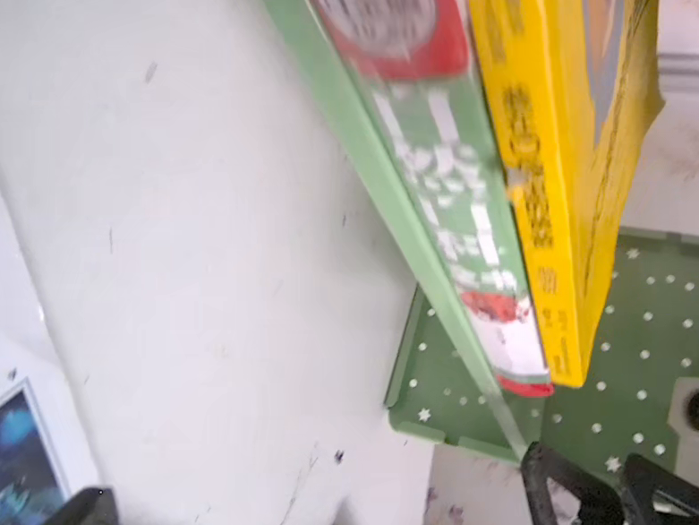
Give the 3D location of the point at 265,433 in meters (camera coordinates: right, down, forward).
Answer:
(-0.044, 0.086, 0.362)

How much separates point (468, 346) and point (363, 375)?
0.869 feet

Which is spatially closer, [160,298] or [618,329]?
[160,298]

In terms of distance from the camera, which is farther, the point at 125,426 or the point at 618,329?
the point at 618,329

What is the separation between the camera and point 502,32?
99mm

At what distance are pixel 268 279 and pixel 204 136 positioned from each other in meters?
0.09

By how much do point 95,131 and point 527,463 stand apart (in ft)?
0.76

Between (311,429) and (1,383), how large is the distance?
9.20 inches

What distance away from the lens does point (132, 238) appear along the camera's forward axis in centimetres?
25.0

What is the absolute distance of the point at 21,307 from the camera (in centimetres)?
20.1

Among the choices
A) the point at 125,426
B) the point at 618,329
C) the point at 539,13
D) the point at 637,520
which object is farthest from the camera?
the point at 618,329

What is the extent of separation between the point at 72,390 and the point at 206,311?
0.231 ft

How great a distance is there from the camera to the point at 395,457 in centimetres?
55.7

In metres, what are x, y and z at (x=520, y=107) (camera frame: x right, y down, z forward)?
(0.033, -0.028, 0.111)

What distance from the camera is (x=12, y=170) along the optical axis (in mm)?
202

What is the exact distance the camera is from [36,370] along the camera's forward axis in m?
0.21

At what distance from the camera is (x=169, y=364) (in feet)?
0.93

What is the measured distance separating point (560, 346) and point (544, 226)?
0.227ft

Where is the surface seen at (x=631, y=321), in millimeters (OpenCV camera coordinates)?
(222, 42, 462)

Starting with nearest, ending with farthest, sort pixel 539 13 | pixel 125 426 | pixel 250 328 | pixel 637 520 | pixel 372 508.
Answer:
pixel 539 13
pixel 637 520
pixel 125 426
pixel 250 328
pixel 372 508

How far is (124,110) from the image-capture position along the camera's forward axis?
0.23m

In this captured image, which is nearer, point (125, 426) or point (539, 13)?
point (539, 13)

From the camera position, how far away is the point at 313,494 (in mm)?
429
